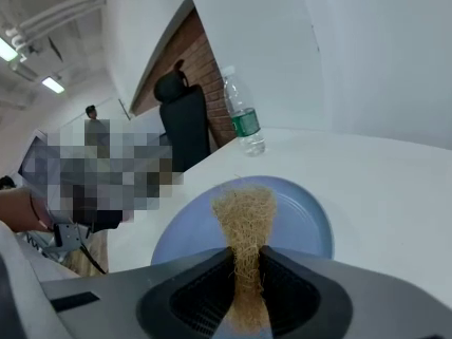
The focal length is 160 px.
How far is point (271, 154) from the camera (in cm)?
40.3
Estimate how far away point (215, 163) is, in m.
0.467
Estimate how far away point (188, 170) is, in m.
0.484
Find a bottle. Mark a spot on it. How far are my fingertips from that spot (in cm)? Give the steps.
Where the fingertips would meet: at (238, 243), depth ≈ 10.7 cm
Bottle: at (237, 98), depth ≈ 35.3 cm
Forward = object depth - fingertip depth = 35.3 - 10.7 = 24.6 cm
Right of the fingertips ≈ -2.0 cm
Down from the fingertips ≈ -21.5 cm
Total distance = √(forward² + right² + down²) = √(24.6² + (-2.0)² + (-21.5)²) = 32.7 cm
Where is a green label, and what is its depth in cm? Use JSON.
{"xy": [246, 125], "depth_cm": 37.4}
